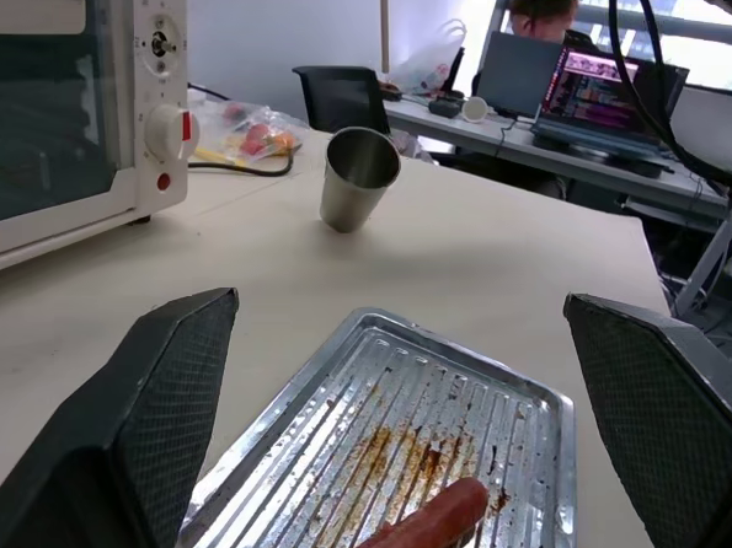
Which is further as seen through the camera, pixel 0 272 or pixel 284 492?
pixel 0 272

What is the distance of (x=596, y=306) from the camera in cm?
9.3

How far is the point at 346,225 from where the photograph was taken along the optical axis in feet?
1.555

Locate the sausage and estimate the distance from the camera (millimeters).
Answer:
(418, 537), 186 millimeters

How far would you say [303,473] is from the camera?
0.218 meters

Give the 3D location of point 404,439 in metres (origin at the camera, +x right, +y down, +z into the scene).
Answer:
(0.020, 0.086, 0.250)

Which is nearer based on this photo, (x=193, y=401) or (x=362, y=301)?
(x=193, y=401)

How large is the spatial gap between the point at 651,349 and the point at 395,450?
0.615ft

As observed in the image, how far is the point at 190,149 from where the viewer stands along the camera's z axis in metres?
0.374

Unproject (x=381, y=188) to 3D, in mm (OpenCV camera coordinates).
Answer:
(15, -77, 442)

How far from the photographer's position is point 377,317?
335 mm

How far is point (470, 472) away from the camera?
23.8 cm

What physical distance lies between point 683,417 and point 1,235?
324mm

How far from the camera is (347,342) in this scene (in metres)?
0.310

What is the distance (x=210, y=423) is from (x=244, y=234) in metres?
0.360

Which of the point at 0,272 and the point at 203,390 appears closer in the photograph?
the point at 203,390

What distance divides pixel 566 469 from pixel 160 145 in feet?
1.102

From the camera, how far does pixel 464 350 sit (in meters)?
0.318
